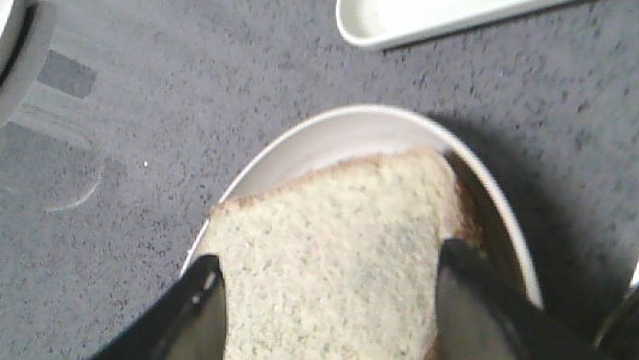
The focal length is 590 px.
Prompt: Does the ray from the fingers go within 4 cm of the plate at pixel (342, 134)? Answer yes or no.
Response: Yes

Prompt: How far do I shift left or right to line up with the bread in cm? Tell me briefly.
Response: That's 0.2 cm to the left.

